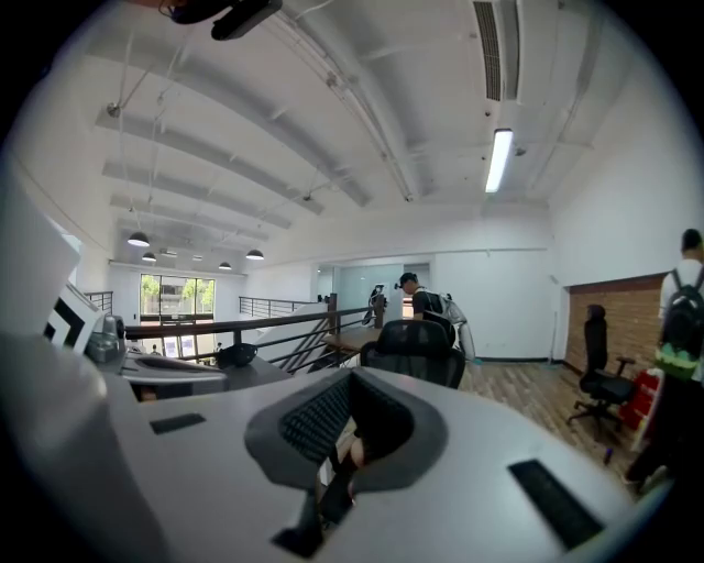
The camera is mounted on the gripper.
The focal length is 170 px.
| line length the point at 455,231 to the point at 338,240 (cm) | 292 |
| true distance the point at 317,164 to the point at 393,227 (cm) | 212 |
| camera-to-point at 317,164 distance (cm) | 251 |
| est. distance the point at 457,283 to the point at 462,290 (cm) | 18 |
| the point at 462,290 camera depth (cm) | 286 |
